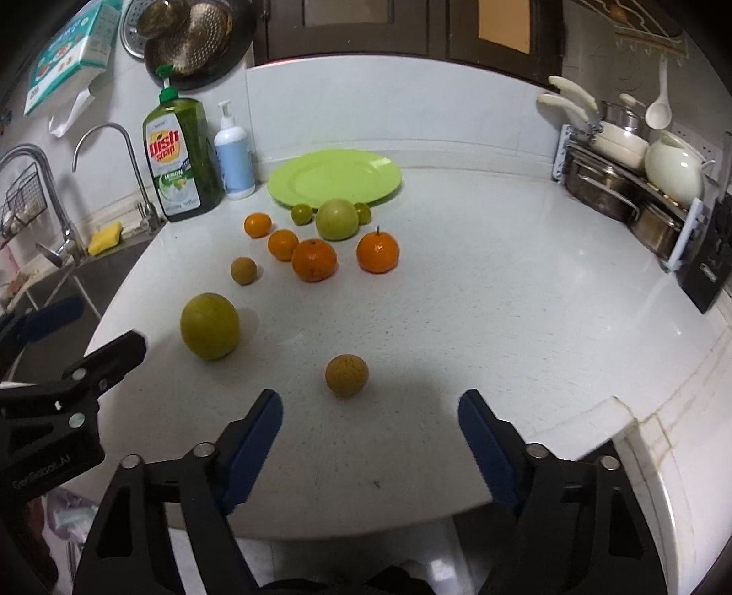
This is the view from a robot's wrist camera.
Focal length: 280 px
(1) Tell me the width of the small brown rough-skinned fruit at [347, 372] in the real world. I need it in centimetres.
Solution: 2.7 cm
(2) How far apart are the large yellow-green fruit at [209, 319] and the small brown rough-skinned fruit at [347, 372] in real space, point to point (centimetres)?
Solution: 10.4 cm
